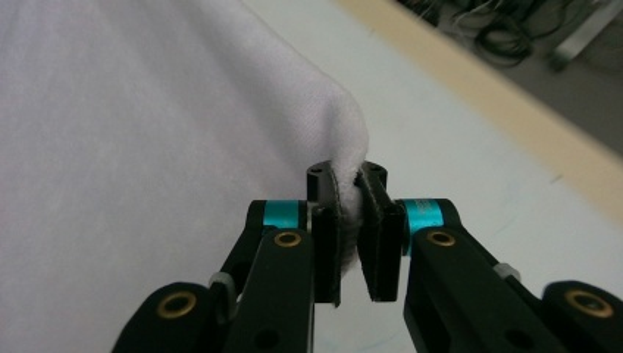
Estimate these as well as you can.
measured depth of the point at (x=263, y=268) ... 6 centimetres
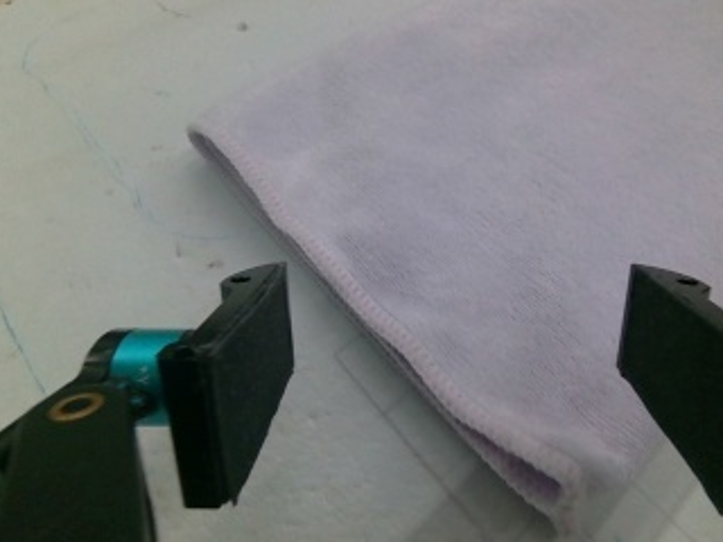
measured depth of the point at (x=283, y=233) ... 17 centimetres
